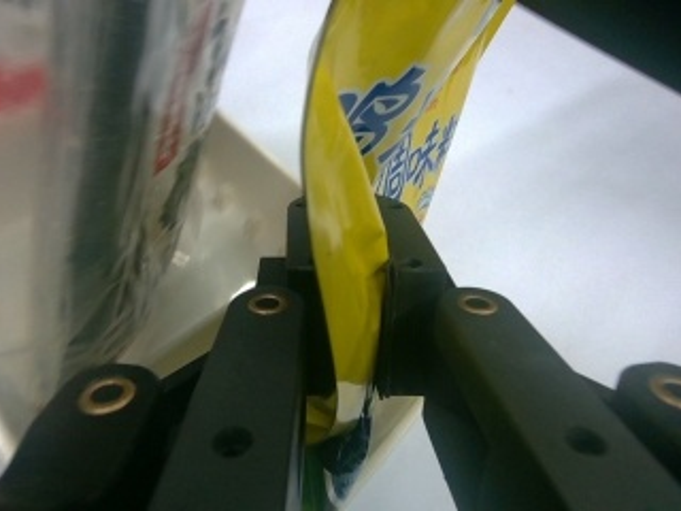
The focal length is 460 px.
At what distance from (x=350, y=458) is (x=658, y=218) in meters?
0.365

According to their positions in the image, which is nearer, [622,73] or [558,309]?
[558,309]

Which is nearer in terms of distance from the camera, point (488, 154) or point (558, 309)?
point (558, 309)

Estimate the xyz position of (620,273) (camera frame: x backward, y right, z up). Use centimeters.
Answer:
(-30.4, 17.9, -1.2)

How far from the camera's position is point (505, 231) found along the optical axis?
30.4cm

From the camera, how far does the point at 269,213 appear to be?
237 mm

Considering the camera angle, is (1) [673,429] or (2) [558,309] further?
(2) [558,309]

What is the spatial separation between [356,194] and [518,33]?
522 millimetres

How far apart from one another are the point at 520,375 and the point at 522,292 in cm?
23.1

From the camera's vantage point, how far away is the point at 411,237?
9.2cm

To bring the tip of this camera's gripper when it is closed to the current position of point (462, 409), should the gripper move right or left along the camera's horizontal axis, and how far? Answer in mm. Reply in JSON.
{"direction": "right", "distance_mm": 19}

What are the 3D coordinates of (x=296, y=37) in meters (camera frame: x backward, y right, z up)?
(-0.396, -0.038, 0.188)

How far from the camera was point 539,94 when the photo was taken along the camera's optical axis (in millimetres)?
431

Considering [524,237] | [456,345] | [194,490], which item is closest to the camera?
[194,490]

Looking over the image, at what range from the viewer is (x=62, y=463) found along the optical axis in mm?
49

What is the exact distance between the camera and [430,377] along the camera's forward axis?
79 millimetres

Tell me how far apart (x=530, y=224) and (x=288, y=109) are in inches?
7.28

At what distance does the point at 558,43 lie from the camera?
519 mm

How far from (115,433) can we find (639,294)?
12.71 inches

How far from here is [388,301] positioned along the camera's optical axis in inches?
3.13

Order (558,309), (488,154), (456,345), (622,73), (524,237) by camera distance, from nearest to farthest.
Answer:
1. (456,345)
2. (558,309)
3. (524,237)
4. (488,154)
5. (622,73)

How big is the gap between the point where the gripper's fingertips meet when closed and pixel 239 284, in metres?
0.132

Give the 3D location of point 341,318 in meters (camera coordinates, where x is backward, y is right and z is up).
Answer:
(-0.077, 0.000, -0.010)

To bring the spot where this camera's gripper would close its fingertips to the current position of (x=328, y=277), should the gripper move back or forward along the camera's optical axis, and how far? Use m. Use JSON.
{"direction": "back", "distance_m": 0.032}

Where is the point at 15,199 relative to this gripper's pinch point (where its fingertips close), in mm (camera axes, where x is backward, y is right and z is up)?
(-101, -152, 22)

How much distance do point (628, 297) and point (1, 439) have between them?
12.61 inches

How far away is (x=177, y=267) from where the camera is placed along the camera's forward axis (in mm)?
225
